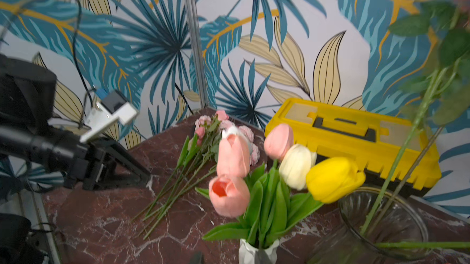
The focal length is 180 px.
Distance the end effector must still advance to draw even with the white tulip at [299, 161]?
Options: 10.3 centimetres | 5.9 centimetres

10.3 centimetres

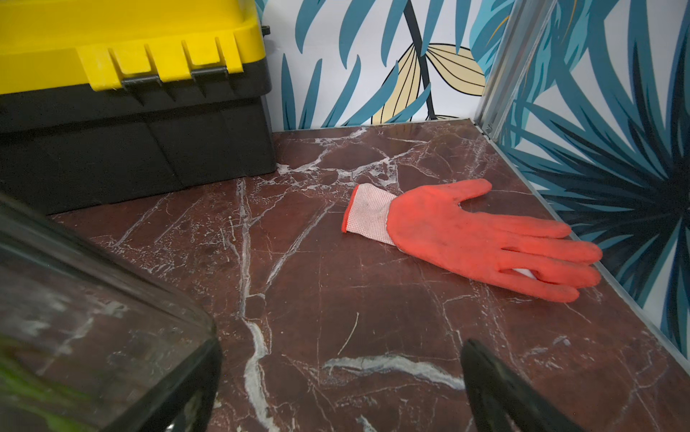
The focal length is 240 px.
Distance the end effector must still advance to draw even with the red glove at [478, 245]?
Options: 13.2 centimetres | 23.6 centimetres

13.2 centimetres

